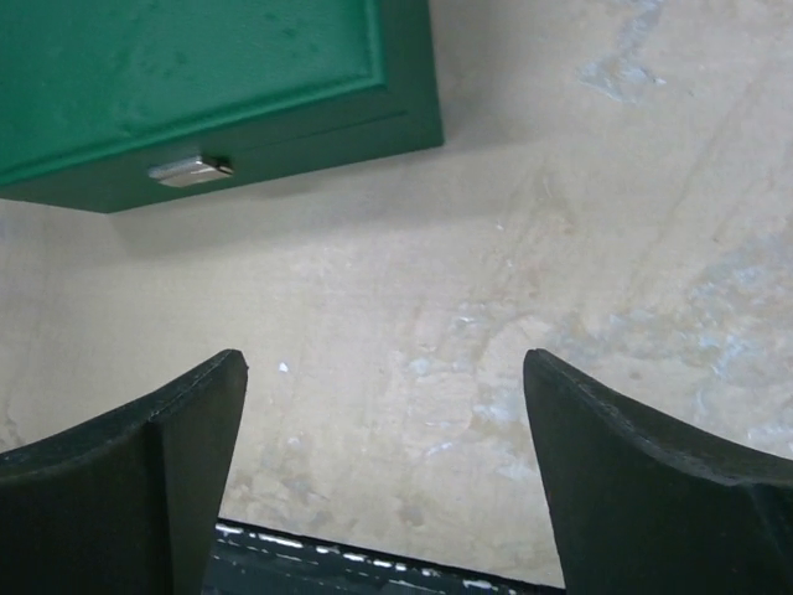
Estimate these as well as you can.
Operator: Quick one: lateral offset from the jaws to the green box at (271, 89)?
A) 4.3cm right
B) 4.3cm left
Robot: B)
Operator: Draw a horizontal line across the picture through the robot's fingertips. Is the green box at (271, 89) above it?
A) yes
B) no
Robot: A)
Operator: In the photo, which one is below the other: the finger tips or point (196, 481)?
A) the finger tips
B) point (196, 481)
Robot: B)
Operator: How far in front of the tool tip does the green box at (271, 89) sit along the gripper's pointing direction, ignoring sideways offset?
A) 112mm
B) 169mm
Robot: A)
